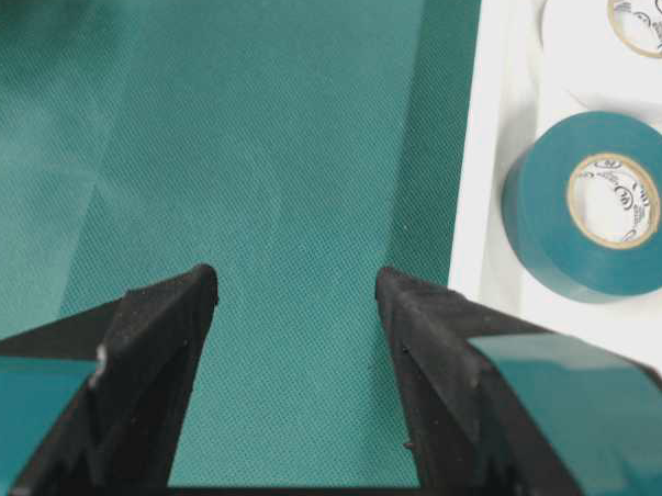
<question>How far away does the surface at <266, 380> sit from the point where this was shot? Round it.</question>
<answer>That's 25 cm.</answer>
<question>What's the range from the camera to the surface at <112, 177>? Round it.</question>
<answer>26 cm, roughly.</answer>
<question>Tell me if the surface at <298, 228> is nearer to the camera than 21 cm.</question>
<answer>No</answer>
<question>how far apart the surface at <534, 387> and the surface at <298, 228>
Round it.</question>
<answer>roughly 19 cm</answer>
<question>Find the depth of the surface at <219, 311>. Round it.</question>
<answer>Estimated at 25 cm.</answer>
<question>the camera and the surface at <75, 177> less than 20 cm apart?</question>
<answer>No</answer>
